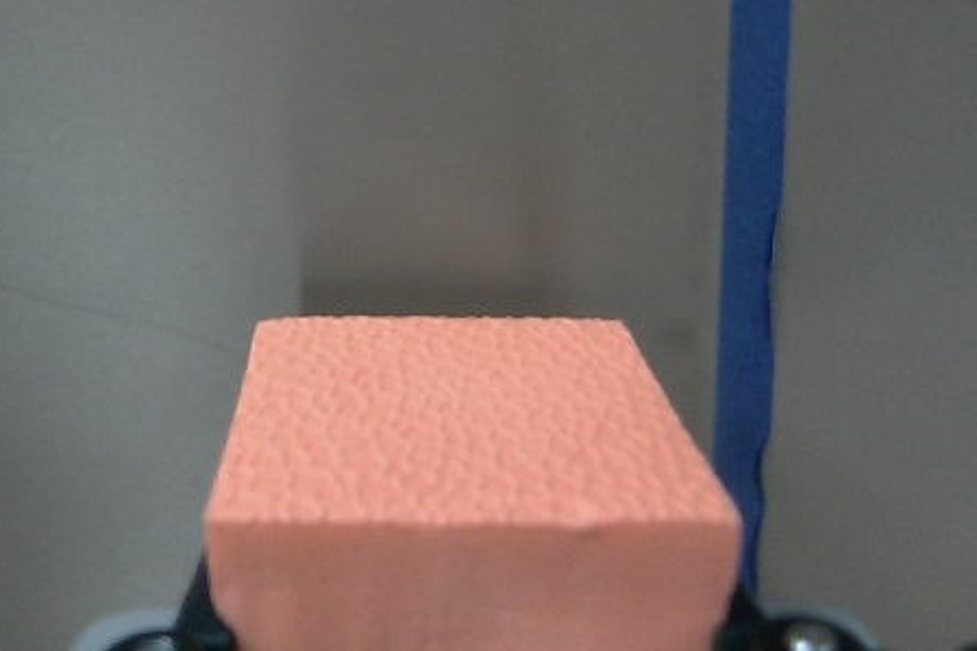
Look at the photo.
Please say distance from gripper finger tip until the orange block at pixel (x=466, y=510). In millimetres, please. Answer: Around 54 millimetres.
